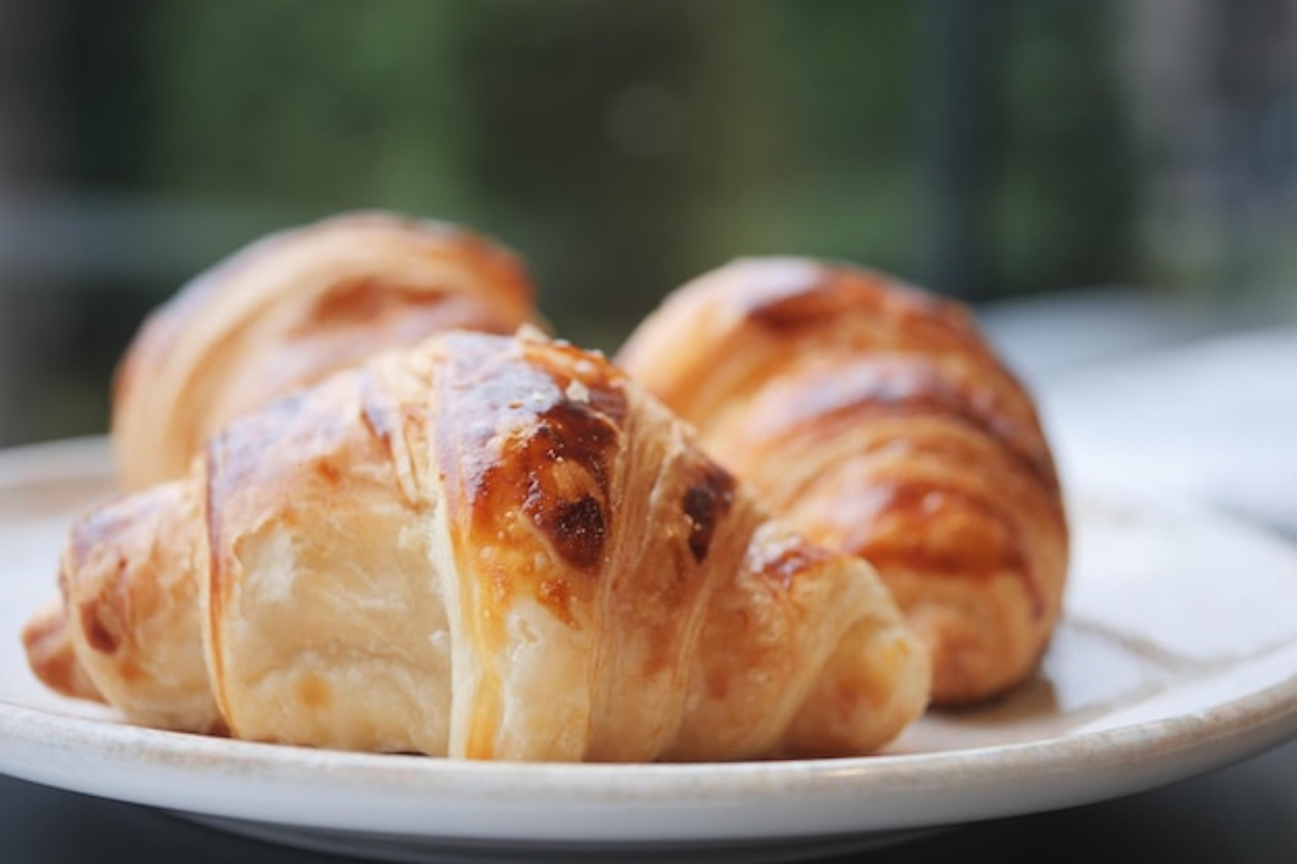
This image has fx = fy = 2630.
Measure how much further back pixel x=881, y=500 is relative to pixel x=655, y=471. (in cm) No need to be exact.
Roughly 7 cm.
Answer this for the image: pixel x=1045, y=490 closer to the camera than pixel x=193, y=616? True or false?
False.
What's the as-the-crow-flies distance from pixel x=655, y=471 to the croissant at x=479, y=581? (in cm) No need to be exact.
Roughly 4 cm.
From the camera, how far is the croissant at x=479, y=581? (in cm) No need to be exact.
Roughly 34 cm.
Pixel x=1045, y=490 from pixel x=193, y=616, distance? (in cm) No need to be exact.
Roughly 16 cm.
